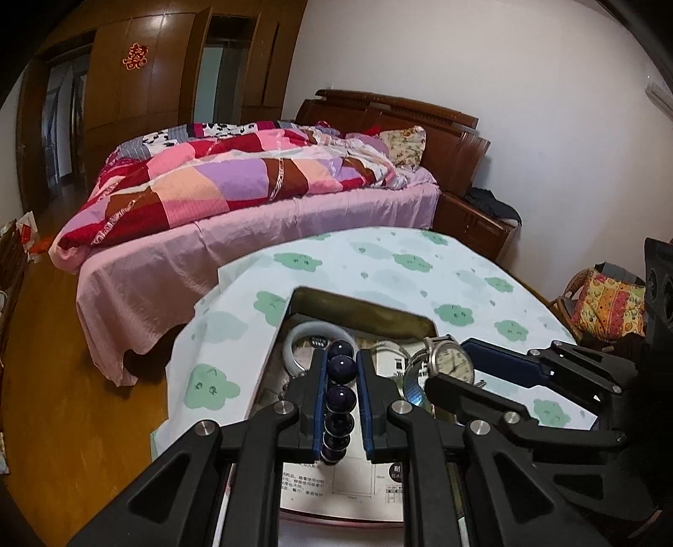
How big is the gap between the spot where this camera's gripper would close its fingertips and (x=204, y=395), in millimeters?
133

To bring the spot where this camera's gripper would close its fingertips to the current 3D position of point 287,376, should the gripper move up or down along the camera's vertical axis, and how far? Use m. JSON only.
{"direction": "down", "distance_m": 0.040}

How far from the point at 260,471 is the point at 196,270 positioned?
762 millimetres

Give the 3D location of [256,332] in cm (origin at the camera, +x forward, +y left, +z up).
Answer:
(24.3, 8.1, -4.2)

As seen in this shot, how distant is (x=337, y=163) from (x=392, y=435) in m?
1.269

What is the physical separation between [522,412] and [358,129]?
7.723 ft

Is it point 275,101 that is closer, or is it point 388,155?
point 388,155

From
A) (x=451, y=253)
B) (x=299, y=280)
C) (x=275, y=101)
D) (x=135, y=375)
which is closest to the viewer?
(x=299, y=280)

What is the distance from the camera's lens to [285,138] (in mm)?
1144

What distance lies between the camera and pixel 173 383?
0.228 metres

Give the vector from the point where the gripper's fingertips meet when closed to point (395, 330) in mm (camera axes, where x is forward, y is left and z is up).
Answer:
(139, -60, -8)

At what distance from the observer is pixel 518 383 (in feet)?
0.380

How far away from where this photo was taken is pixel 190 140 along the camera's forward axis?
1321 mm

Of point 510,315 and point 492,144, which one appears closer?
point 510,315

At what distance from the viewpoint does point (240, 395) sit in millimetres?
189

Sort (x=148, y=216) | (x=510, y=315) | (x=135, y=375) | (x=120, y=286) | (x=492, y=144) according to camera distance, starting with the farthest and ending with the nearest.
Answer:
(x=492, y=144)
(x=135, y=375)
(x=148, y=216)
(x=120, y=286)
(x=510, y=315)

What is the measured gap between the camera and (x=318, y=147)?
1.225 m

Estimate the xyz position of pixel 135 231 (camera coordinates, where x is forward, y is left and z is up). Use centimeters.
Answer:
(54.0, 56.7, 16.4)

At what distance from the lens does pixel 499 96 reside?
1.210 meters

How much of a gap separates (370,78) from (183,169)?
218.9 cm

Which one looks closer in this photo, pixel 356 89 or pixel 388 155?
pixel 388 155

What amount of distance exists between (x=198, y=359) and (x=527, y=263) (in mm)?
2067

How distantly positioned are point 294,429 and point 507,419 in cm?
8.0

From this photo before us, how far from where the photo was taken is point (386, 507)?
13.6 cm

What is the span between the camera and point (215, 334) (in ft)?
0.755

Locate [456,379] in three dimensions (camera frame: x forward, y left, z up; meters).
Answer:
(0.109, -0.055, -0.042)

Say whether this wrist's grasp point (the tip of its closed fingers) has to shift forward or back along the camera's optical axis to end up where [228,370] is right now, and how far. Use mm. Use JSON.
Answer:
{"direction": "forward", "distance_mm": 74}
